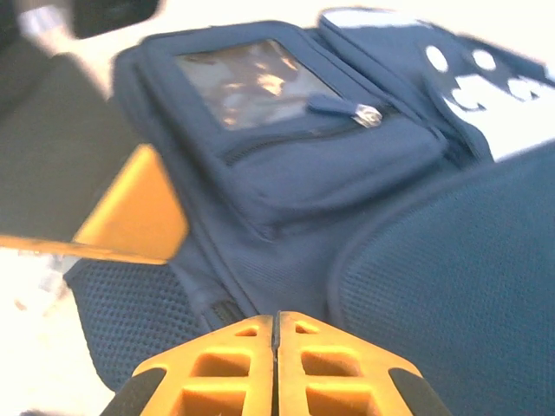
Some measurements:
(1) Taking 55 cm as the threshold, is pixel (29,334) beyond it from the camera?
Solution: No
(2) pixel (206,178) further than 35 cm from cam
Solution: No
(3) depth check: pixel (277,44) beyond pixel (541,15)?
Solution: No
